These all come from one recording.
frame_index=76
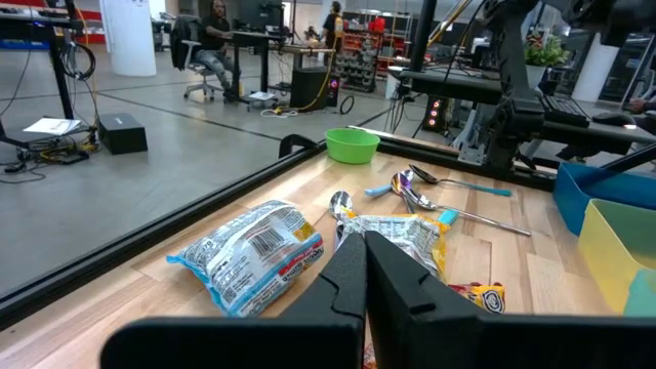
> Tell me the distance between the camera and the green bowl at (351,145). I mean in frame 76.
0.69 m
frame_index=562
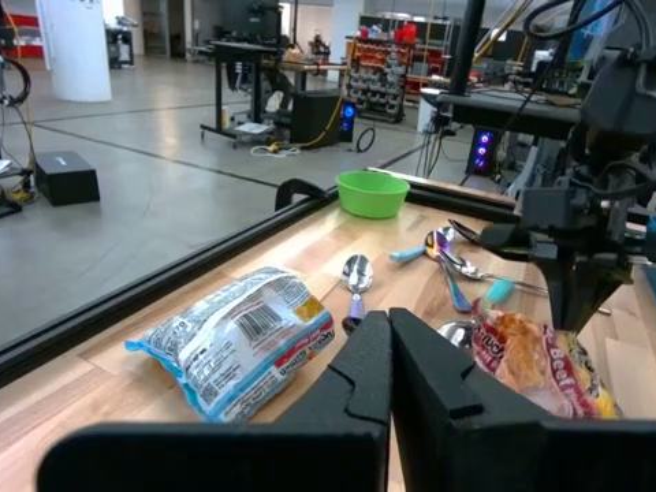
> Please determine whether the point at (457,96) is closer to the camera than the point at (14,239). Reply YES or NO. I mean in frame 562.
YES
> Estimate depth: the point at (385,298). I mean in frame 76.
0.08 m
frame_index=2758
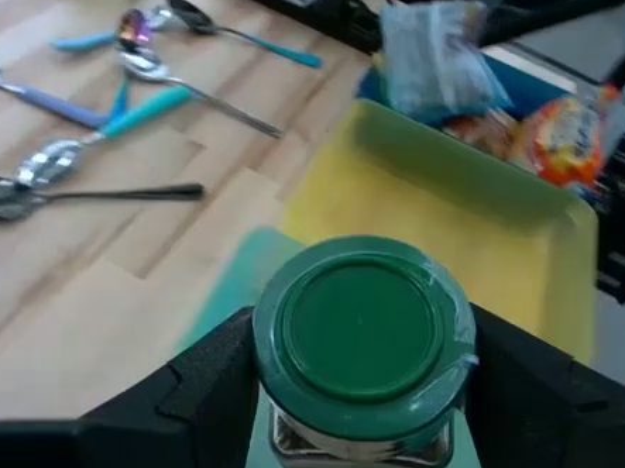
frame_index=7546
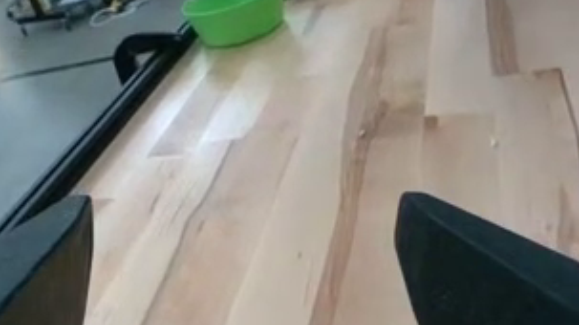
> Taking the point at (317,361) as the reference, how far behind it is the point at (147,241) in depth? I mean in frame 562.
2.07 m
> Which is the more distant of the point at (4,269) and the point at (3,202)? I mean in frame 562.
the point at (3,202)
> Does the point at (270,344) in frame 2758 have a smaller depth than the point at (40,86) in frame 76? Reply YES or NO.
YES
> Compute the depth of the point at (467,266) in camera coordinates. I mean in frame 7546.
0.09 m
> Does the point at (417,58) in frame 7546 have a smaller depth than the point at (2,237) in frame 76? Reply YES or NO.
YES
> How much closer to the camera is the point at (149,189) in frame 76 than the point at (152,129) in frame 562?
2.43 m
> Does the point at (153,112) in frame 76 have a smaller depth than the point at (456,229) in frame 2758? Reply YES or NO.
NO
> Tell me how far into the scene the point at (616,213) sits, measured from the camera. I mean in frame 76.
0.48 m
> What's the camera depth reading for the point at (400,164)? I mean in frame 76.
0.73 m
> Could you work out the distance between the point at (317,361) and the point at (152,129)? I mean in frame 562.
4.86 m
